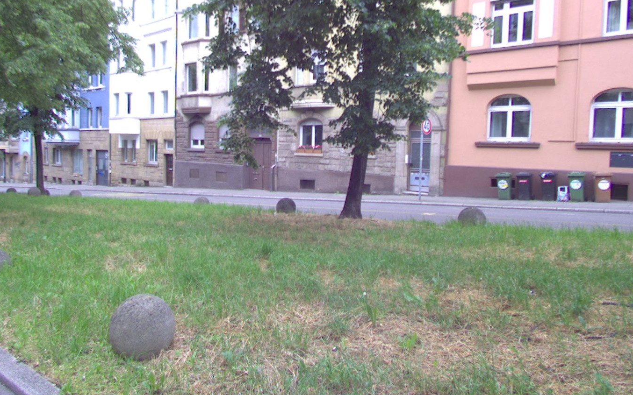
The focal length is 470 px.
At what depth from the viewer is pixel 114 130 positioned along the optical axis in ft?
105

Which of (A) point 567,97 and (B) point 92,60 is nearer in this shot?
(B) point 92,60

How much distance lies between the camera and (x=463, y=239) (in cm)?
664

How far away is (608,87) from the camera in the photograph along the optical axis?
15164 millimetres

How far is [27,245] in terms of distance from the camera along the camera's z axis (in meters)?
7.31

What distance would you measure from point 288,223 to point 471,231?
316 cm

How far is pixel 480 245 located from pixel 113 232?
591 cm

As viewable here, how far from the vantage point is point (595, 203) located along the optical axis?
14748 millimetres

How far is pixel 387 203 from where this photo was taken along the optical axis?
17.4 m

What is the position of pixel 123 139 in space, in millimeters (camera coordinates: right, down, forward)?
(-14257, -4125, 33224)

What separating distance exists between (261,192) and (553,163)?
13849mm

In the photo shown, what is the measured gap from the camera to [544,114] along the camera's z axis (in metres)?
16.3

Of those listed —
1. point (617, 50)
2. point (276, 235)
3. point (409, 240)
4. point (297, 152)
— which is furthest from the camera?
point (297, 152)

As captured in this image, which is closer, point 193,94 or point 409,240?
point 409,240

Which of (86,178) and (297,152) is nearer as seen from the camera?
(297,152)

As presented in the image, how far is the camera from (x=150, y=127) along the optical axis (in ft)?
102

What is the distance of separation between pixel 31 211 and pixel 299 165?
12999 millimetres

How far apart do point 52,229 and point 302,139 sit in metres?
15.7

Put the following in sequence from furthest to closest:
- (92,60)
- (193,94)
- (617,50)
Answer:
(193,94) → (617,50) → (92,60)

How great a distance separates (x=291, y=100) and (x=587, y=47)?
11929mm

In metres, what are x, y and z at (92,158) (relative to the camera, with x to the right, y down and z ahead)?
(-18.17, -3.06, 36.35)

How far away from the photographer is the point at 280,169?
77.9ft

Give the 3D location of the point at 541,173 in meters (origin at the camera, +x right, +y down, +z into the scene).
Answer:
(7.54, -0.82, 16.41)
